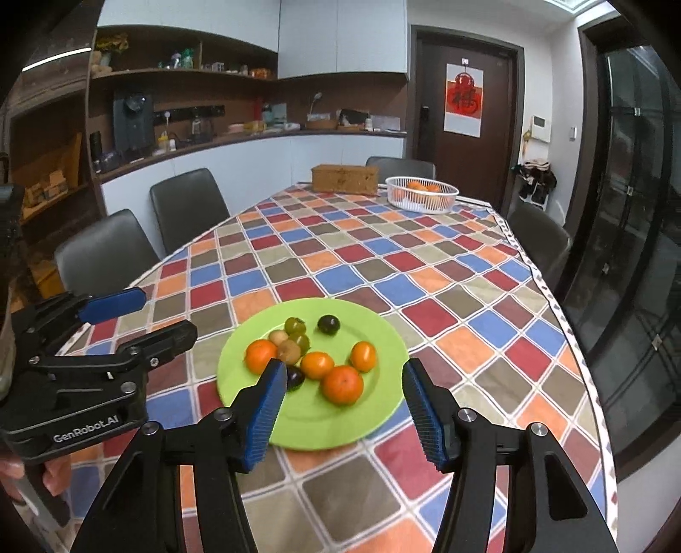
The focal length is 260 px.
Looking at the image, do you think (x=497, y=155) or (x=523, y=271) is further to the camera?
(x=497, y=155)

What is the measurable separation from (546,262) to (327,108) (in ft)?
6.98

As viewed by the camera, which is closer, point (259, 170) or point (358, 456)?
point (358, 456)

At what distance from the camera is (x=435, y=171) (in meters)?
1.18

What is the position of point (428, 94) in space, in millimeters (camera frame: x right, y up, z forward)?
(731, 1726, 1713)

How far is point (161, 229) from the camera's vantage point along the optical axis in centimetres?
86.3

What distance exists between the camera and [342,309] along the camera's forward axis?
1.197ft

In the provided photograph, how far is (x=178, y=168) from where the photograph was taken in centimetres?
94.5

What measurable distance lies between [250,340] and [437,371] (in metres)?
0.24

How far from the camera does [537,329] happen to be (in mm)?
352

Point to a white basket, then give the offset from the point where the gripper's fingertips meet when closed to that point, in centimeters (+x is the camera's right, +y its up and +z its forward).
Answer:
(422, 194), offset (23.5, 33.8, 60.8)

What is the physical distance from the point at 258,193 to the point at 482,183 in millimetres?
1914

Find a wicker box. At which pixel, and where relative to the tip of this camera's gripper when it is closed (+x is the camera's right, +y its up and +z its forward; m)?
[345, 179], offset (0.002, 0.468, 0.801)

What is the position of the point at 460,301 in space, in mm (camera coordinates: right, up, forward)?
(195, -15, 412)

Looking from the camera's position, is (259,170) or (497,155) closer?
(259,170)

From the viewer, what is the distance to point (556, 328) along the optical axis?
1.149 feet

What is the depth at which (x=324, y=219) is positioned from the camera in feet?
2.36

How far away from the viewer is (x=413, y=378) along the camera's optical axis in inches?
4.22

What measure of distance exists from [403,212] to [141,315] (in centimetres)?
75.9

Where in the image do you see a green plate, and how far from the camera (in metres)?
(383, 340), 0.318 metres
